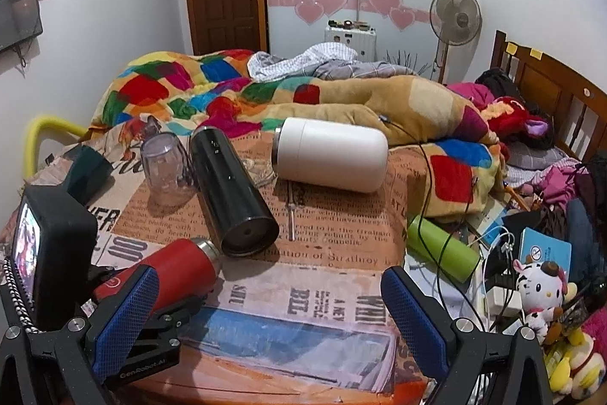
Hey, how wide's the white tumbler? (in cm)
Answer:
Approximately 8.1 centimeters
